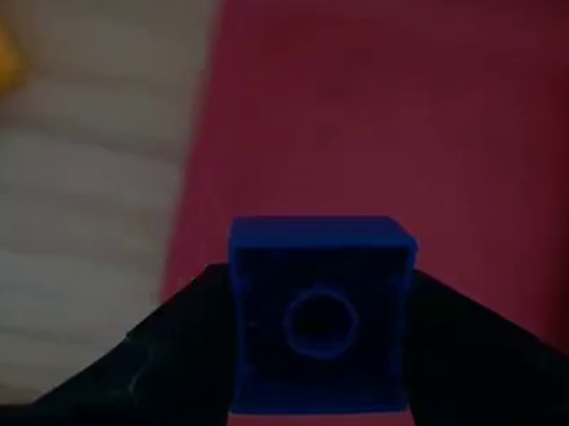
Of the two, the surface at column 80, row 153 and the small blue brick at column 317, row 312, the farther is the surface at column 80, row 153.
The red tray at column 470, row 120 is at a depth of 26.9 centimeters.
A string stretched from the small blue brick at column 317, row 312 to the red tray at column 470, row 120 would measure 19.7 centimeters.
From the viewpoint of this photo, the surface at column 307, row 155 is 26.4 centimeters away.
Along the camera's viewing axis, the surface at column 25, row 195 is 25.6 centimeters out.
